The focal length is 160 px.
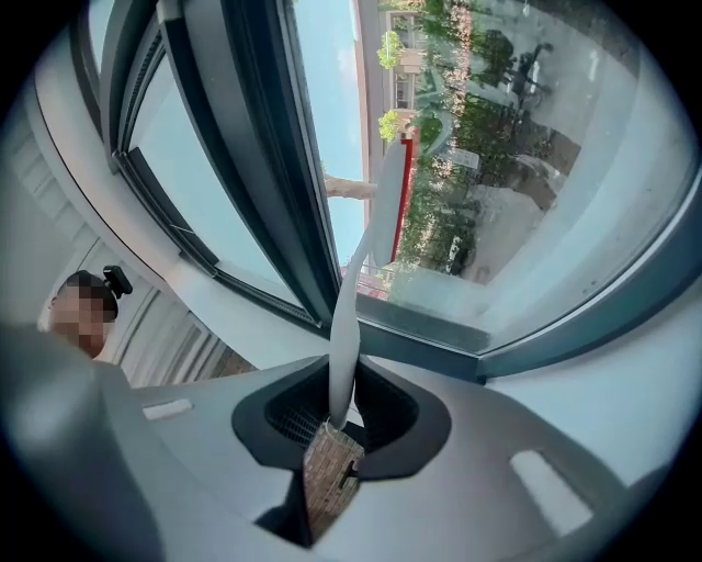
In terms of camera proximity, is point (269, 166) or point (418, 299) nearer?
point (269, 166)

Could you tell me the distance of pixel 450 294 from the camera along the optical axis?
0.364 m

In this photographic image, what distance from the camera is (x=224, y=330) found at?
71.4 cm

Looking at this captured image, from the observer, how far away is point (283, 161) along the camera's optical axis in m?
0.176

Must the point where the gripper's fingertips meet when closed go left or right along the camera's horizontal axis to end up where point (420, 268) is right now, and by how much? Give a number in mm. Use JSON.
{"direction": "right", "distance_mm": 157}

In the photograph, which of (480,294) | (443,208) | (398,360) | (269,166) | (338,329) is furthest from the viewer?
(398,360)

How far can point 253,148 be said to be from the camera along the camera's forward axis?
0.141 meters

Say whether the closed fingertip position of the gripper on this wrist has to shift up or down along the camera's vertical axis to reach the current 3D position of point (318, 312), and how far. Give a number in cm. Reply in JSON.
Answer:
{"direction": "down", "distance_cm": 6.8}

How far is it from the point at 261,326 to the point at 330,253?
59.3 centimetres

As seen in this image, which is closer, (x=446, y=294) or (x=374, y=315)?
(x=446, y=294)

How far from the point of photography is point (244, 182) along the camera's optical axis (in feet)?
0.622

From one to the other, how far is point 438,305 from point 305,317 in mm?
493

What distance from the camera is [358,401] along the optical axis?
0.300 ft

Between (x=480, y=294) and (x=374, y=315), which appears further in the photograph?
(x=374, y=315)

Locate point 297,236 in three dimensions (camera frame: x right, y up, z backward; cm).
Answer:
(-8.6, 6.7, -25.8)

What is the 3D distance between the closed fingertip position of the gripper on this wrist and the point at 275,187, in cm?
20.3

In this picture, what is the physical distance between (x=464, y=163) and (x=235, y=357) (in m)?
2.534

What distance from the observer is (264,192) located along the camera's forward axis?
0.195 metres

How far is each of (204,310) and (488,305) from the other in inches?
51.13

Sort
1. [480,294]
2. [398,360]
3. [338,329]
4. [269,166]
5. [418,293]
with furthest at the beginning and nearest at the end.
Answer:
[398,360]
[418,293]
[480,294]
[269,166]
[338,329]

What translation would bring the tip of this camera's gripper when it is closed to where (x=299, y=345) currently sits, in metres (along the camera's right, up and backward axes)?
(-0.213, -0.241, -0.564)

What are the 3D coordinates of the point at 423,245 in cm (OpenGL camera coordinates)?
(13.5, 5.9, -28.7)

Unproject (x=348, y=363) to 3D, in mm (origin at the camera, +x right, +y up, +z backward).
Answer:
(-2, -52, -93)

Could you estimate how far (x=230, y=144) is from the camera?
0.140 m

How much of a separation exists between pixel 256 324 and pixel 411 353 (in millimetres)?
718

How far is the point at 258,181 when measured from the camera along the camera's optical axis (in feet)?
0.596

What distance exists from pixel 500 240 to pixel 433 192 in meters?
0.135
